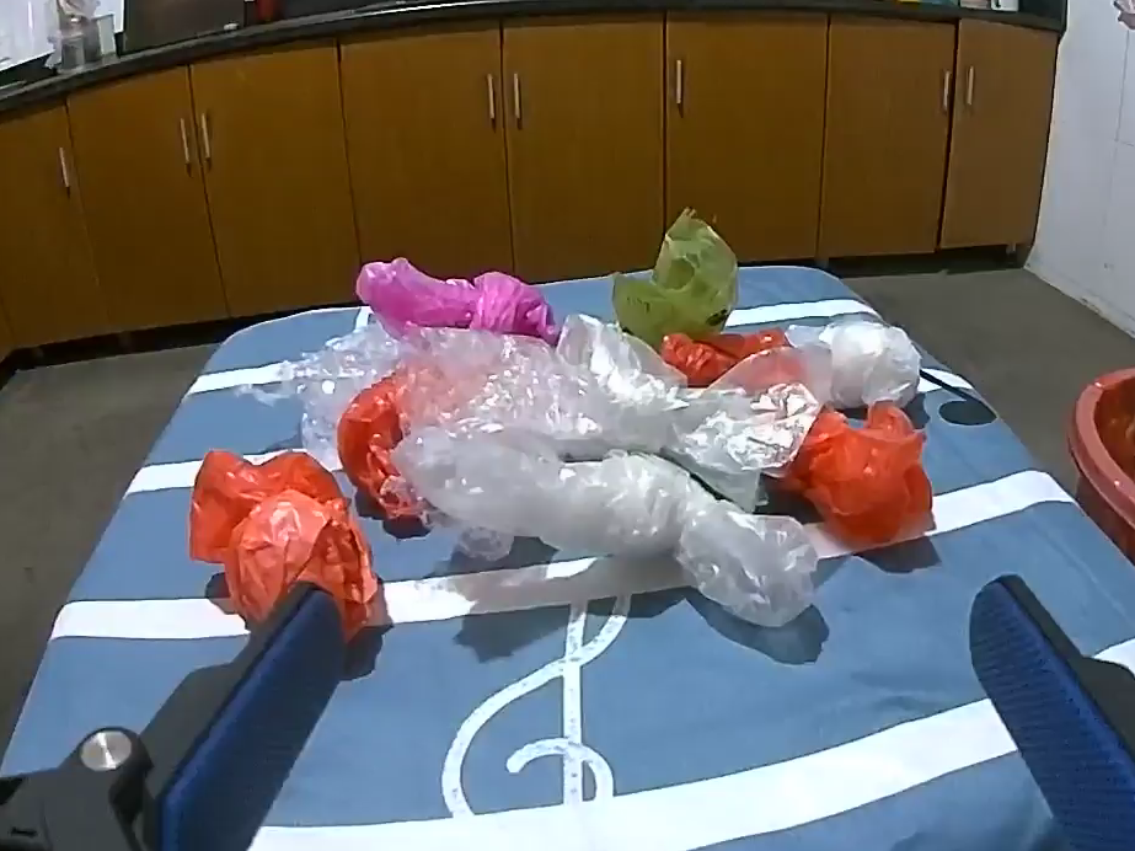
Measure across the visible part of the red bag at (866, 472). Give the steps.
Real size ~ 6.2 cm
Opposite edges: (823, 521), (911, 424)
Size in pixels = sqrt((911 - 823)**2 + (521 - 424)**2) = 131 px
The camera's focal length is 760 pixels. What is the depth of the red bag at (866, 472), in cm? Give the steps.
Depth = focal length * real size / size in pixels = 760 * 6.2 / 131 = 36.0 cm
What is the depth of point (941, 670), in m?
0.277
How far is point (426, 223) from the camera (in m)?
1.699
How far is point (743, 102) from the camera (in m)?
1.737
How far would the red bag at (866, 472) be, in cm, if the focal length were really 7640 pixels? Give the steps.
Depth = focal length * real size / size in pixels = 7640 * 6.2 / 131 = 361.6 cm
